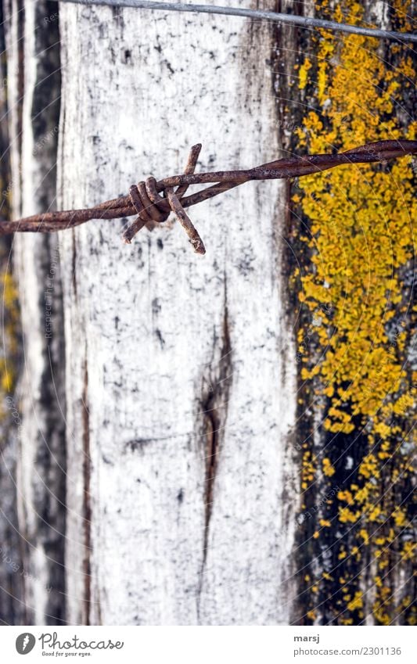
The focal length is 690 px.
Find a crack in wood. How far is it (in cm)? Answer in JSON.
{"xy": [213, 432], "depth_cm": 22.5}
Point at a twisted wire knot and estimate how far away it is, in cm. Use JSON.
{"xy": [163, 205], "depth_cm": 19.4}
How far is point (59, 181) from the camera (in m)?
0.23
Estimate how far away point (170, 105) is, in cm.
21.6
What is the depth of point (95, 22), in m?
0.21
